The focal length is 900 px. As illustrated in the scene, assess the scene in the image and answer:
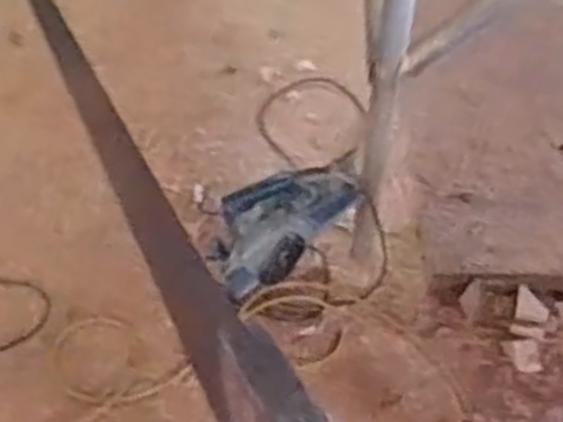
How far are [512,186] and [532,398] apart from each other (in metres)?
0.54

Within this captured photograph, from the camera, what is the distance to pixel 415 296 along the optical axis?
5.925 ft

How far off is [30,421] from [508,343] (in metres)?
0.92

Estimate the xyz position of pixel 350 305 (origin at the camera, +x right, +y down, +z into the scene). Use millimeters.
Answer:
(139, 192, 1804)

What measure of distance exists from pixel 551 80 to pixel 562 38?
6.36 inches

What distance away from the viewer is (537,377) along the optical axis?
1.70 m

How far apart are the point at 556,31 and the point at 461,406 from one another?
3.428ft

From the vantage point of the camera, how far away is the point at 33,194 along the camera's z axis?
6.499 feet

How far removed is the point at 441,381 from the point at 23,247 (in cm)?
90.3

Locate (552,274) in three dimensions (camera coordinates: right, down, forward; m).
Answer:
(0.532, 0.127, 1.784)

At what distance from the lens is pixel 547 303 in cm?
179.8

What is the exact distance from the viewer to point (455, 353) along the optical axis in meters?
1.74

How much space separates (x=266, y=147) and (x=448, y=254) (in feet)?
1.69

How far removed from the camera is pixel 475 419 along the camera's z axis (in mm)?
1654

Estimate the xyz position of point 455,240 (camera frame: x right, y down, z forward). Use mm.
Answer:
(359, 64, 1878)

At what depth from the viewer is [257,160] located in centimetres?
207.3

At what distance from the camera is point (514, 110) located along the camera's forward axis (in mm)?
2132

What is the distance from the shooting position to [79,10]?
2559mm
